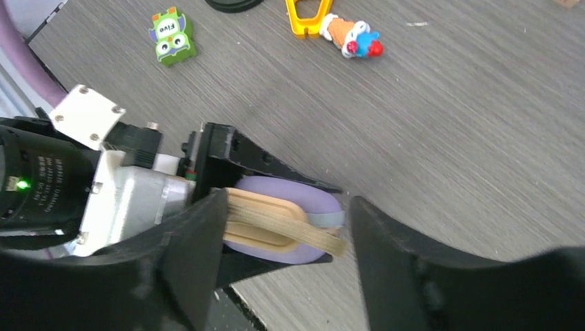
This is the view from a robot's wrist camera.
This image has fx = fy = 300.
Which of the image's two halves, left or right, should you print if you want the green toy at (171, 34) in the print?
left
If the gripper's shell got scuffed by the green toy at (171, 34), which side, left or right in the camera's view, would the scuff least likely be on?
right
